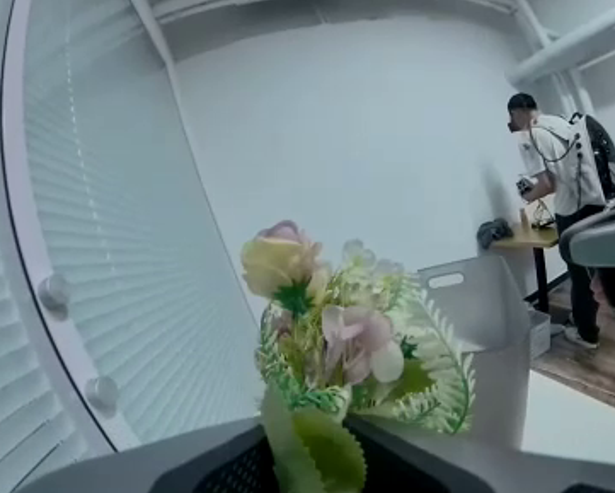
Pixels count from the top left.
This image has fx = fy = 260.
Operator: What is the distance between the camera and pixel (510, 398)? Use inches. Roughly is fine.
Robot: 8 in.
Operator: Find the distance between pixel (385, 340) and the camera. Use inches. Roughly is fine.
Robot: 4 in.
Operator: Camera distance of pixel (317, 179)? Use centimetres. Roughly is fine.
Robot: 154 cm.
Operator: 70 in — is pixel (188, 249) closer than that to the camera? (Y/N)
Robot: Y.
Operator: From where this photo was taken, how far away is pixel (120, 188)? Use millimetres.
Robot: 433 mm.
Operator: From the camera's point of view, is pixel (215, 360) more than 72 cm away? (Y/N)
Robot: N.
